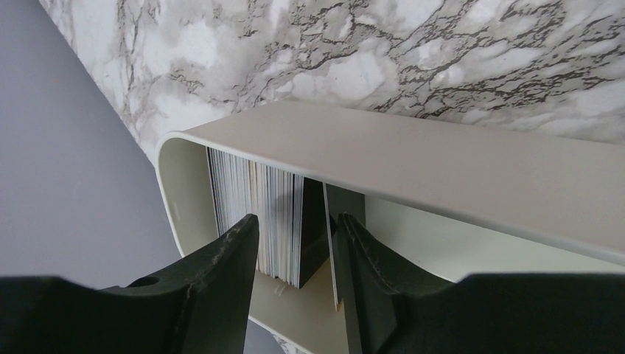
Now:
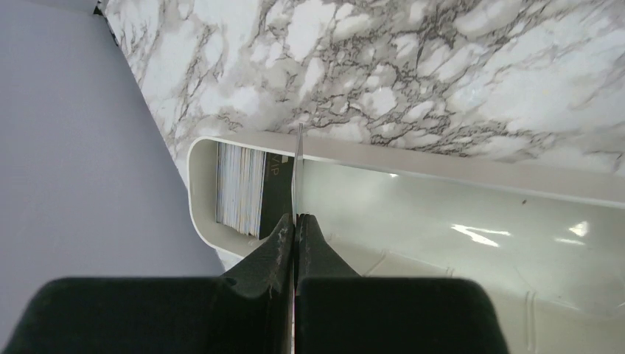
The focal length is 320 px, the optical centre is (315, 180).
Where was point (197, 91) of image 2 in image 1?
[137, 43]
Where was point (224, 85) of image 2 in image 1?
[166, 27]
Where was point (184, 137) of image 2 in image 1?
[141, 111]
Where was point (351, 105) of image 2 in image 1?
[357, 21]
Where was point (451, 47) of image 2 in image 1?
out of view
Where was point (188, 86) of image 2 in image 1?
[125, 39]
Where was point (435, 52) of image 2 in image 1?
out of view
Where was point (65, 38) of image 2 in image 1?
out of view
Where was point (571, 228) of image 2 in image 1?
out of view
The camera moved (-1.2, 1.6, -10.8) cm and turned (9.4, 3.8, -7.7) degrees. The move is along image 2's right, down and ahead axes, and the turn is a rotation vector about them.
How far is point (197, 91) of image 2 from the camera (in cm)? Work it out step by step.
In image 1: (137, 43)
Lens distortion: small
Without the rotation = (137, 43) rotated by (-9.4, -3.8, 7.7) degrees = (136, 75)
Disparity in x = 136 − 197 = -61 px
Pixels from centre = 136 − 315 = -179 px
Depth = (focal length × move right − pixels from centre × move ahead) ÷ disparity = (320 × (-1.2) − (-179) × (-10.8)) ÷ (-61) = (-384 − 1933.2) ÷ (-61) = -2317.2 ÷ (-61) = 38.0 cm
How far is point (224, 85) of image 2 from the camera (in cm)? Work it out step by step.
In image 1: (166, 27)
Lens distortion: small
Without the rotation = (166, 27) rotated by (-9.4, -3.8, 7.7) degrees = (168, 65)
Disparity in x = 168 − 224 = -56 px
Pixels from centre = 168 − 315 = -147 px
Depth = (focal length × move right − pixels from centre × move ahead) ÷ disparity = (320 × (-1.2) − (-147) × (-10.8)) ÷ (-56) = (-384 − 1587.6) ÷ (-56) = -1971.6 ÷ (-56) = 35.2 cm
